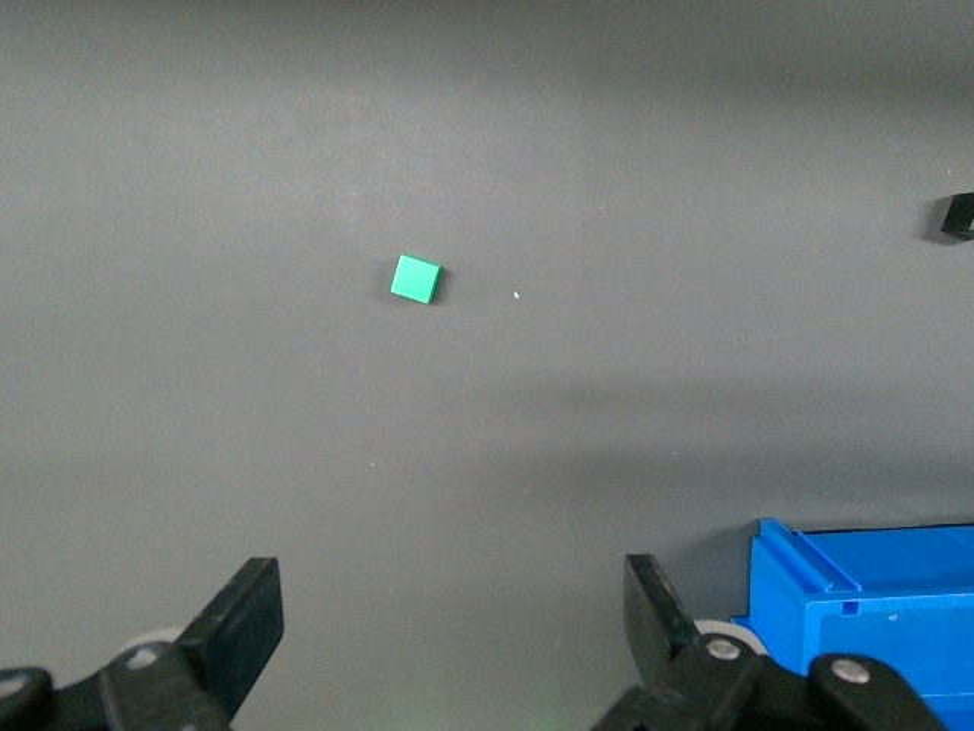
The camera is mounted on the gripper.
Grasp planning: width of the green cube? Round it. Write numbers in words.
four centimetres

If I'm looking through this camera, how far away is the blue bin? Round it. Write numbers in words.
forty-seven centimetres

Between the blue bin at [868, 603] and the green cube at [416, 279], what's the distance? Round it. Write numbers in words.
forty-seven centimetres

Say the depth of the green cube. Round it. Write numbers in words.
fifty-four centimetres

